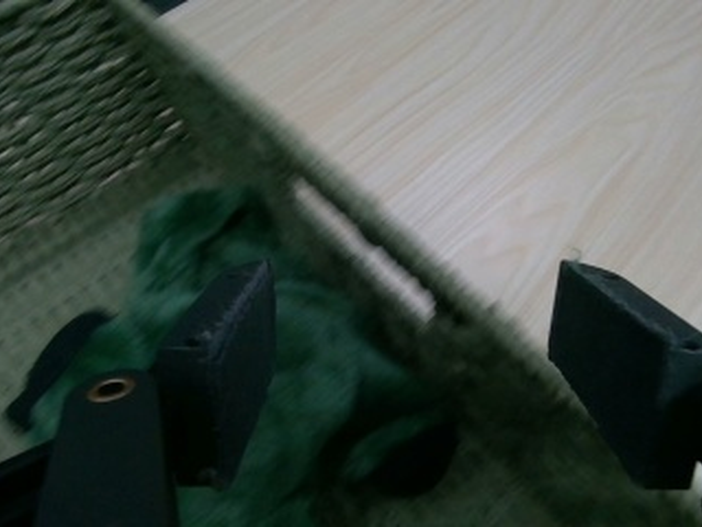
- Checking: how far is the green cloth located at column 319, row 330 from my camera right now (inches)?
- 8.3 inches.
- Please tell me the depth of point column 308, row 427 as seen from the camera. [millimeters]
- 195 millimeters.
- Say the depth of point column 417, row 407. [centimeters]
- 20.7 centimeters.
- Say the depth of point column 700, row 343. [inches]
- 2.6 inches.
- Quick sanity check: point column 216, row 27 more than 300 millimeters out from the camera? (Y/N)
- Y.
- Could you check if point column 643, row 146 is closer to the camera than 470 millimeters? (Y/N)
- Y.
